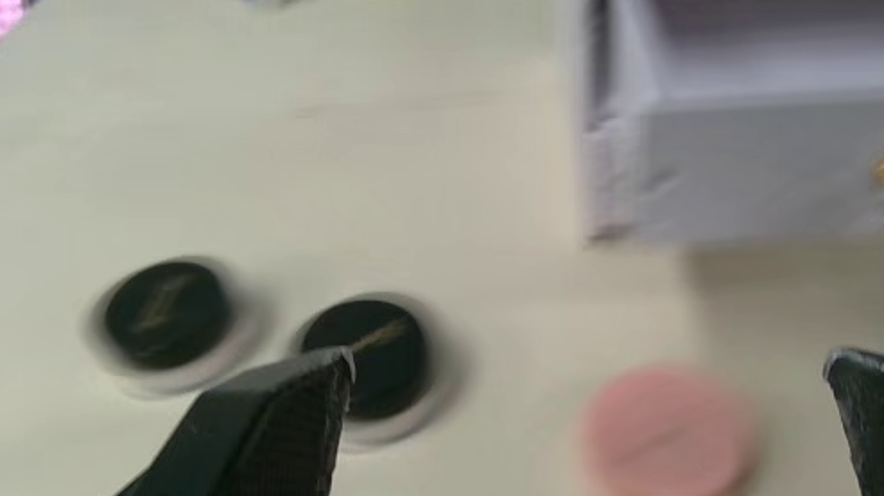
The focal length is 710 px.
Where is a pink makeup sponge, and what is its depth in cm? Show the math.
Pixel: (671, 436)
Edge pixels: (585, 445), (757, 445)
Size in pixels = 757 - 585 = 172 px
True size ~ 5.6 cm
Depth = focal length * true size / size in pixels = 710 * 5.6 / 172 = 23.1 cm
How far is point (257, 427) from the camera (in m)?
0.069
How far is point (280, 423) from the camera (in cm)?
7.4
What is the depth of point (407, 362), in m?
0.254
